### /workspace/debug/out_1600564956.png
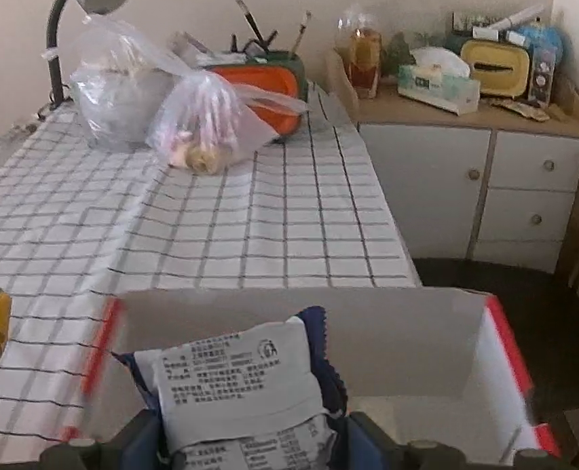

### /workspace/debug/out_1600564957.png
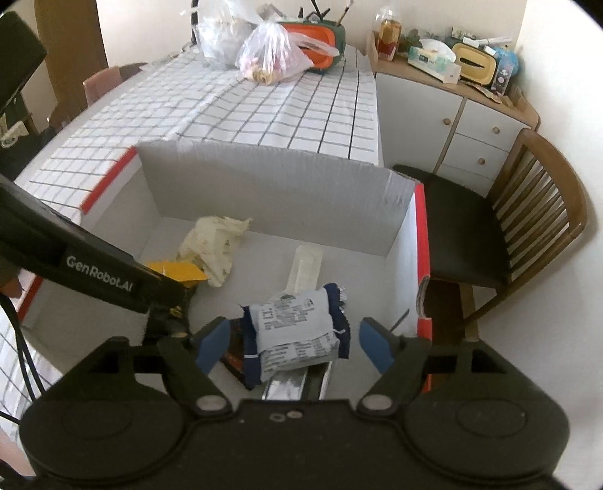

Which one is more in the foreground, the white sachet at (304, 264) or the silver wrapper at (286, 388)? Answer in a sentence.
The nearer one is the silver wrapper.
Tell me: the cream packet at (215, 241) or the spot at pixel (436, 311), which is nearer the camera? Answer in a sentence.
That would be the cream packet at (215, 241).
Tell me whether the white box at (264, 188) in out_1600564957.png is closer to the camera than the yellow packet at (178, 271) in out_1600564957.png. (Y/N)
N.
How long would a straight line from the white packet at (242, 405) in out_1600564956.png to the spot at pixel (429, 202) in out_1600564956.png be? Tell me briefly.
97.6 cm or so.
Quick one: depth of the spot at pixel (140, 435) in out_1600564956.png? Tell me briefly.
About 11.1 cm from the camera.
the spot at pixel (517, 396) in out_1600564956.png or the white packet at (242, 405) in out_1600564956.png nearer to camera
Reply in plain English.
The white packet at (242, 405) in out_1600564956.png, by the look of it.
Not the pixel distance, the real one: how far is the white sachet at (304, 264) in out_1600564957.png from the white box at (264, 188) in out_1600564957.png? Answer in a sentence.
It's about 8.0 cm.
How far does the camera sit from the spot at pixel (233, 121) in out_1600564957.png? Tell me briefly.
Close to 45.9 cm.
